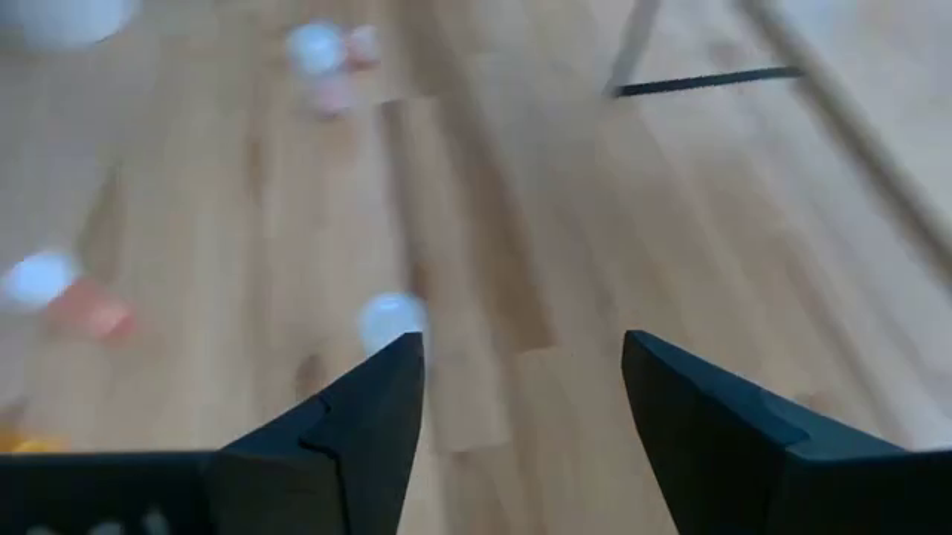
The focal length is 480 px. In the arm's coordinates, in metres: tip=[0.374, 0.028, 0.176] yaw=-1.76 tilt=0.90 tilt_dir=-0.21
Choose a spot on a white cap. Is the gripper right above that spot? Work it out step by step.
White cap: at (37, 280)
Going straight down, the gripper lands at: (494, 471)
Gap right in the picture ≈ -0.291 m
Gap up in the picture ≈ 0.107 m
Picture right, in the arm's axes = (cos(yaw), sin(yaw)) = (cos(-1.76), sin(-1.76)) = (-0.188, -0.982)
Picture up, in the arm's axes = (-sin(yaw), cos(yaw)) = (0.982, -0.188)
Move = gap right × picture right + gap up × picture up = -0.291 × (-0.188, -0.982) + 0.107 × (0.982, -0.188) = (0.160, 0.266) m
Goal = tip + move = (0.374, 0.028) + (0.160, 0.266) = (0.534, 0.294) m
Length of the move = √(0.160² + 0.266²) = 0.310 m
Lined up (within 0.02 m)? 0.310 ≥ 0.02, so no
